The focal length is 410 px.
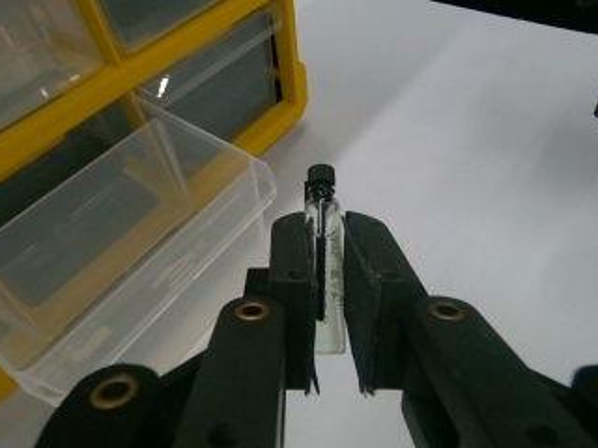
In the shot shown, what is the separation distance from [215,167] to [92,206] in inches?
3.16

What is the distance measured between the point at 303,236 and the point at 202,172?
13.5 cm

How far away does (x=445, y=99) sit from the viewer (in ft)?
1.16

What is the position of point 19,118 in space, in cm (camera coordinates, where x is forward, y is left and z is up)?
(17.8, 12.7, 4.8)

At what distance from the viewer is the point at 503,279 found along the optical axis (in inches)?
9.72

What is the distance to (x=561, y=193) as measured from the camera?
11.12 inches

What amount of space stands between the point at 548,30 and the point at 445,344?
1.500ft

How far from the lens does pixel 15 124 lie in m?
0.18

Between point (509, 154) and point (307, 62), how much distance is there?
211 mm

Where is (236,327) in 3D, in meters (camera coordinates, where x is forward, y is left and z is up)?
(0.069, 0.011, -0.018)

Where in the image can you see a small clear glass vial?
[324,252]

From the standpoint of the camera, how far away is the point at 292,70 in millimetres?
304

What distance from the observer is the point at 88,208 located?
0.732 feet

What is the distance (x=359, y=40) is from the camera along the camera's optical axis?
1.398ft

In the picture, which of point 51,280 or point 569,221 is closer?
point 51,280

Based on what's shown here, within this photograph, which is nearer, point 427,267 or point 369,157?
point 427,267

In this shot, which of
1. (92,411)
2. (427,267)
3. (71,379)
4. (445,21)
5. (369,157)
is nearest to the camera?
(92,411)

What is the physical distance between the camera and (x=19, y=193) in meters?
0.20
